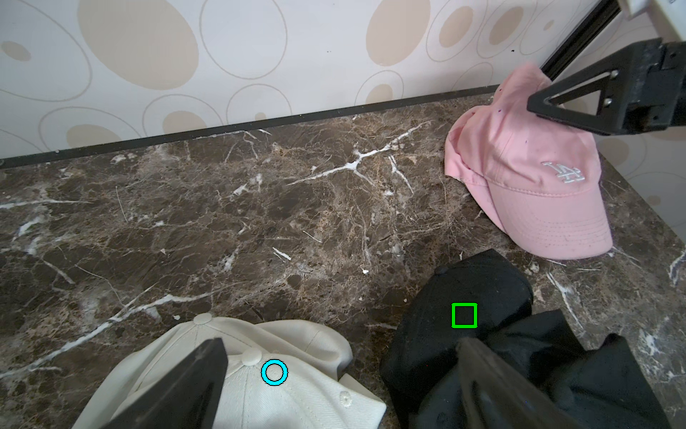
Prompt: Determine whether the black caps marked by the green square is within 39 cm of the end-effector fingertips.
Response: yes

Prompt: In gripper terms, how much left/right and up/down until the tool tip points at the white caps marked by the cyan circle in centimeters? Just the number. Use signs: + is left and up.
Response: (4.7, -8.2)

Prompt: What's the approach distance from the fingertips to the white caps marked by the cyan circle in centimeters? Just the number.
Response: 4.2

